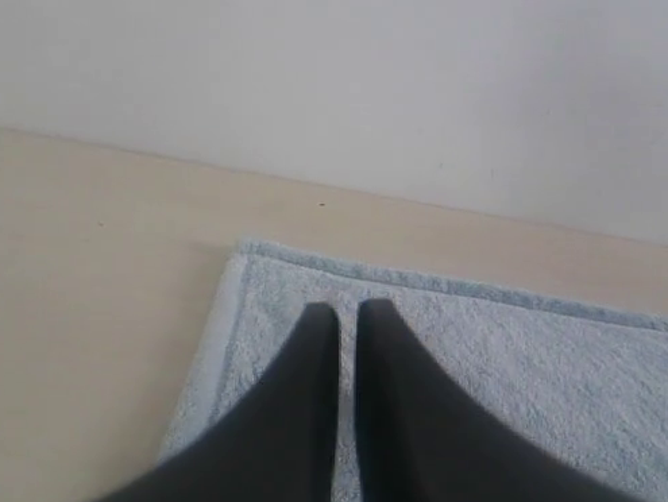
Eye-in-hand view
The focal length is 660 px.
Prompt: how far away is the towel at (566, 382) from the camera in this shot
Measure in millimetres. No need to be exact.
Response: About 468 millimeters from the camera.

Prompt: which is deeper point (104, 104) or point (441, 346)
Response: Point (104, 104) is deeper.

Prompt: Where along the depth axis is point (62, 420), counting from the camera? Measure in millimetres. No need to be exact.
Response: About 373 millimeters from the camera.

